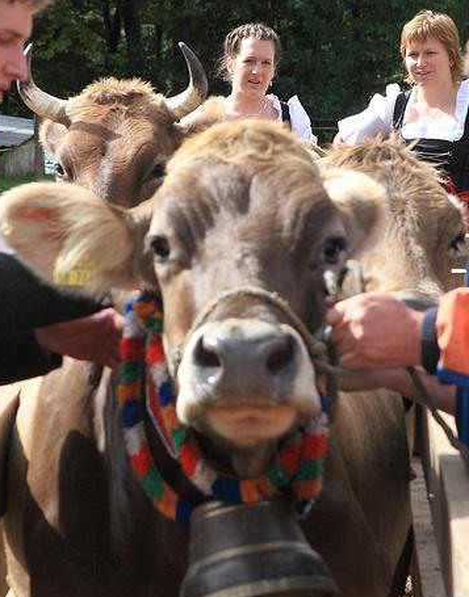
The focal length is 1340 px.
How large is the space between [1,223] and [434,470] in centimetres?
132

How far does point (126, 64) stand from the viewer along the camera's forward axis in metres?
31.2

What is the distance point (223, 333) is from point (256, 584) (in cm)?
51

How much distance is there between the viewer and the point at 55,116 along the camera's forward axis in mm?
7815

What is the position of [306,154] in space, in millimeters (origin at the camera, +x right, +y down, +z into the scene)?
(170, -341, 3166)

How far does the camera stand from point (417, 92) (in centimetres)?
678

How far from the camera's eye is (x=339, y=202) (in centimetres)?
321

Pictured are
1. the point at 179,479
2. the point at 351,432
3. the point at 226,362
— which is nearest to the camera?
the point at 226,362

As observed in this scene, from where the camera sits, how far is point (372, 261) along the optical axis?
440cm

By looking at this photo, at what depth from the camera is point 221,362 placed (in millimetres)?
2433

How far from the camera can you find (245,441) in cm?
262

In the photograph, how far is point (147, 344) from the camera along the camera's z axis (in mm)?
3004

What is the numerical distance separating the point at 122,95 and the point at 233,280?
194 inches

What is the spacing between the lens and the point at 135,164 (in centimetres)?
691

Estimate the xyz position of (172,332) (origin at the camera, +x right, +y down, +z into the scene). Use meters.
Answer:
(-0.13, 0.07, 2.85)

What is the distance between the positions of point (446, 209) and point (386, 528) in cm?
135

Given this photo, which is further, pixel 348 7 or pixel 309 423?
pixel 348 7

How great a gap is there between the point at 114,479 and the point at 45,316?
585mm

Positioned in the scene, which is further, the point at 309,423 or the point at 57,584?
the point at 57,584

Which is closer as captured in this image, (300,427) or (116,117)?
(300,427)

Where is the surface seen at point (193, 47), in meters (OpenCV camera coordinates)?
(-0.92, -5.68, 30.44)

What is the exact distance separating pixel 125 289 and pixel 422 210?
1.93 metres

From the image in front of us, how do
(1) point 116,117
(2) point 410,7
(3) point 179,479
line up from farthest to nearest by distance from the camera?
(2) point 410,7 > (1) point 116,117 > (3) point 179,479
